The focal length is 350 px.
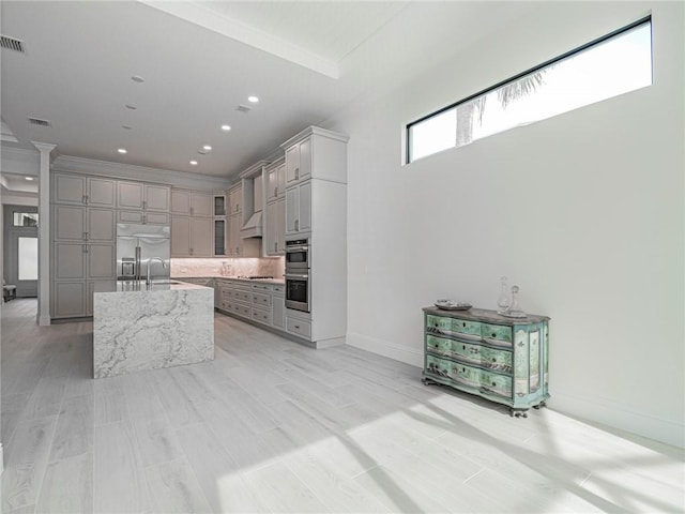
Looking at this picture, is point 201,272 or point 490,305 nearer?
point 490,305

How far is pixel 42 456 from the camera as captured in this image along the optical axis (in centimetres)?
197

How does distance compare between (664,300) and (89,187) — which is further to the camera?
(89,187)

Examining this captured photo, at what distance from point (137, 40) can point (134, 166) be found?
15.7 feet

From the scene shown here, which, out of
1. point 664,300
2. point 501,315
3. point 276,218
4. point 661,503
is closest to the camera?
point 661,503

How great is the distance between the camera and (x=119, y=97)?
421 centimetres

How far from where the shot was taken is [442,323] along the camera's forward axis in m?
2.97

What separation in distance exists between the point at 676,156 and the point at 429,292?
2.10 meters

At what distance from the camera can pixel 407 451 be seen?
2025mm

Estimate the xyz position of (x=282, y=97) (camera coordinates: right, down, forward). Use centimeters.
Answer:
(-73, -192, 426)

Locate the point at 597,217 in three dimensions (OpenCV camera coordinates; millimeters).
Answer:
(1736, -266, 2395)

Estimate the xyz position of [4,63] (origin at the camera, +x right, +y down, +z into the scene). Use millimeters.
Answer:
(-3329, -1905, 3471)

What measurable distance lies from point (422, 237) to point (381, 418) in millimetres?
1909

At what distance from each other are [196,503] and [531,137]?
126 inches

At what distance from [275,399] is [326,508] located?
132 centimetres

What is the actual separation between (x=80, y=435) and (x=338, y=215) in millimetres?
3424

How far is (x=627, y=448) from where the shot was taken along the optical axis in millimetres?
2043

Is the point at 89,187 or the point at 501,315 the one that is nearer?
the point at 501,315

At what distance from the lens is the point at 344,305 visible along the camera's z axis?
473 cm

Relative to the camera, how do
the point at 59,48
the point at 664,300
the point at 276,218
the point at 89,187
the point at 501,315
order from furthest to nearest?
the point at 89,187 > the point at 276,218 > the point at 59,48 > the point at 501,315 > the point at 664,300

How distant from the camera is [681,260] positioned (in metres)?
2.06

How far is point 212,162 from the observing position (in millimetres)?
6961

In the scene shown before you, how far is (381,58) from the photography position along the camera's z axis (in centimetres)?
356
